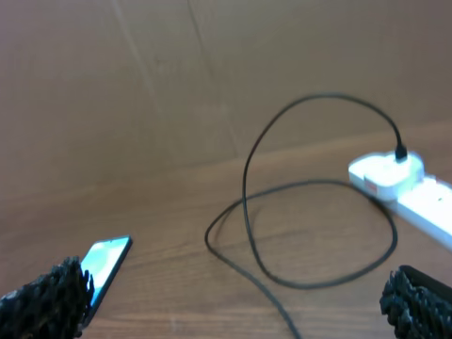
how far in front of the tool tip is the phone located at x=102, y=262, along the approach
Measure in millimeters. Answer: About 294 mm, forward only.
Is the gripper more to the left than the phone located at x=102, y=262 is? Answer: No.
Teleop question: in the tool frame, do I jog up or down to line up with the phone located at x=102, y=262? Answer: It's down in the gripper's frame.
